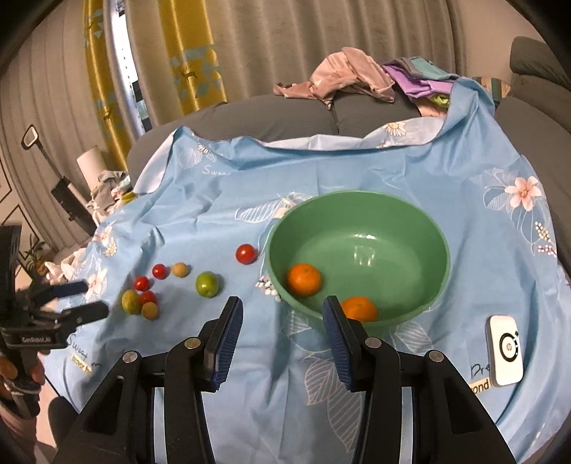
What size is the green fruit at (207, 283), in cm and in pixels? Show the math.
Actual span: about 3.7 cm
Edges: (207, 271), (207, 297)
Span in pixels = 297 - 271 = 26 px
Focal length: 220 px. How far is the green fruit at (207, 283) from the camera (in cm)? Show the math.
Distance = focal length * actual span / span in pixels = 220 * 3.7 / 26 = 31.3 cm
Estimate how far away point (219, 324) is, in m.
0.089
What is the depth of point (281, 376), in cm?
19.4
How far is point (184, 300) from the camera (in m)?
0.300
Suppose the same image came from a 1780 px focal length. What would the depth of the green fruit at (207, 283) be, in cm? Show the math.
Distance = focal length * actual span / span in pixels = 1780 * 3.7 / 26 = 253.3 cm
